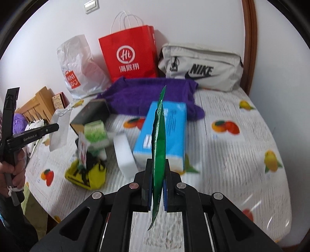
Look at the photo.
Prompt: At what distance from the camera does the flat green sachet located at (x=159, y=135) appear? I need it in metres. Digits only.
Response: 0.090

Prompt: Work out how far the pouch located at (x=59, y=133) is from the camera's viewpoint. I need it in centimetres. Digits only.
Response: 22.0

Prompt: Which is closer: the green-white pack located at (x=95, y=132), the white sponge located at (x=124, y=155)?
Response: white sponge

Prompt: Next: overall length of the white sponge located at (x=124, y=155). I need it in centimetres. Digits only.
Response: 9.5

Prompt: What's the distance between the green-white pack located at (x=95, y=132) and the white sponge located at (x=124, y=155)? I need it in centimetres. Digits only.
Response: 9.8

